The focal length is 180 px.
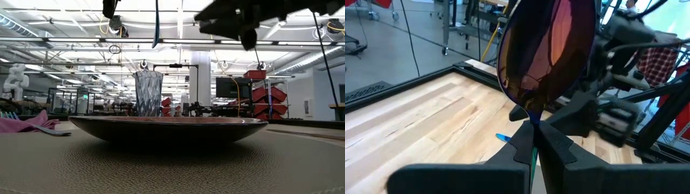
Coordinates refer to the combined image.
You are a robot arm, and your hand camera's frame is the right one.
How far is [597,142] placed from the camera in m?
0.542

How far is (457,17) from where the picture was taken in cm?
359.7

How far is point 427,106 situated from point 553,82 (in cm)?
48.6

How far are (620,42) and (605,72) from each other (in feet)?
0.142

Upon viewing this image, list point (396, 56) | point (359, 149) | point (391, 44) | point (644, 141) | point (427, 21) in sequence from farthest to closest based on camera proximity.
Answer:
1. point (427, 21)
2. point (391, 44)
3. point (396, 56)
4. point (644, 141)
5. point (359, 149)

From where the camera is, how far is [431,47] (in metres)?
3.022

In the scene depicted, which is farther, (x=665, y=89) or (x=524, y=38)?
(x=665, y=89)

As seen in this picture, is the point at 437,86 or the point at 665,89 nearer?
the point at 665,89

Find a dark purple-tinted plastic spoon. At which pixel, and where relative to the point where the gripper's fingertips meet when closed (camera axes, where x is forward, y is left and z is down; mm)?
[547,51], offset (-17, -5, -44)

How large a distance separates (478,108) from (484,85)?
0.159 m

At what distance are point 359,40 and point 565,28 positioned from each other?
3503mm

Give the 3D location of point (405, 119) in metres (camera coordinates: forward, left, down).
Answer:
(0.432, 0.283, 0.052)

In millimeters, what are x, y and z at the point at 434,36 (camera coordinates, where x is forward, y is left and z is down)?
(3465, 1691, -1246)

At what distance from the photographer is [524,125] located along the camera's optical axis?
9.8 centimetres

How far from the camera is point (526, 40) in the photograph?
0.088 meters

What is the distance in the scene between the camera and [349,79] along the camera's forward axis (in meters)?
1.784

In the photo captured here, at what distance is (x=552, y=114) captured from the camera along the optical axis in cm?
19.8

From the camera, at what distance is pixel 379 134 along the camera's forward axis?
0.379 metres
